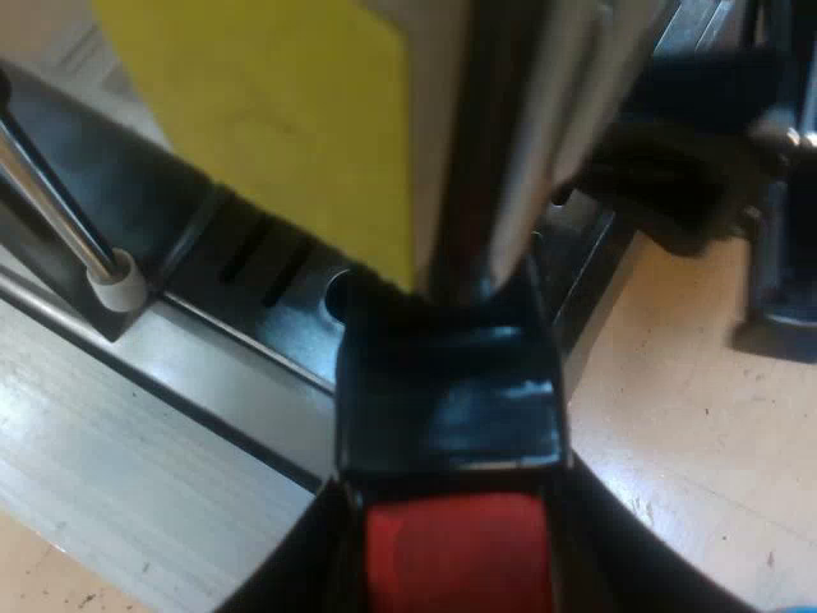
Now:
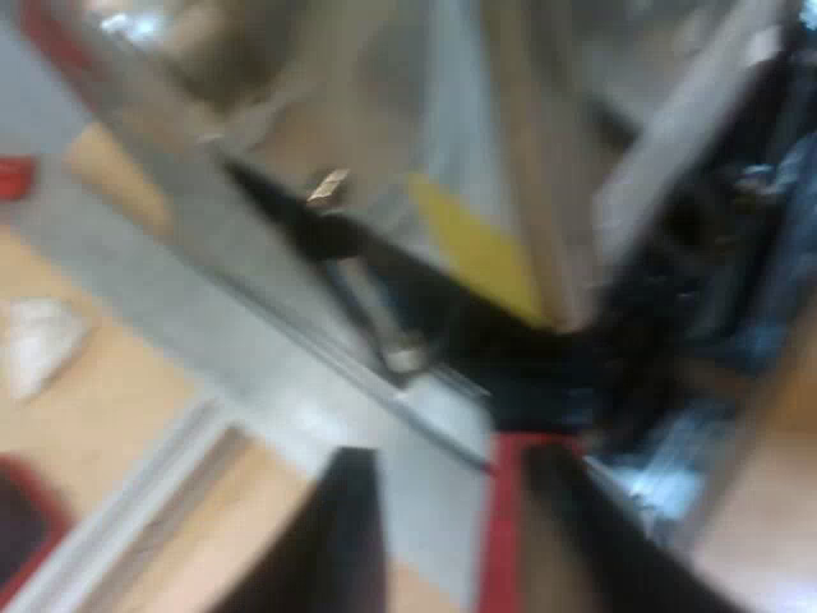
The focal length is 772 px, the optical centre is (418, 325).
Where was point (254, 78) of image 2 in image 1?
out of view
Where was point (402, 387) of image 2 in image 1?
[120, 330]
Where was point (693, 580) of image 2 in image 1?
on the gripper
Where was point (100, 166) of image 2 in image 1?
out of view
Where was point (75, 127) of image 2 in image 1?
out of view
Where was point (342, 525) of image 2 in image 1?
on the gripper
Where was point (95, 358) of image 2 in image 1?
out of view
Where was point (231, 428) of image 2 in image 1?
out of view
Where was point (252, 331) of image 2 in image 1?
out of view
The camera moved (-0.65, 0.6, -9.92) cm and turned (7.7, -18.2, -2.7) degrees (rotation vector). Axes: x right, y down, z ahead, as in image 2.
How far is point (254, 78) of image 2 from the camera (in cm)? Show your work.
Match in image 1: out of view, so can't triangulate
Depth by eye ≈ 16.0 cm
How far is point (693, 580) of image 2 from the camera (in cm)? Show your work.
Match in image 1: it moves with the camera, so can't triangulate
Depth by eye ≈ 7.8 cm
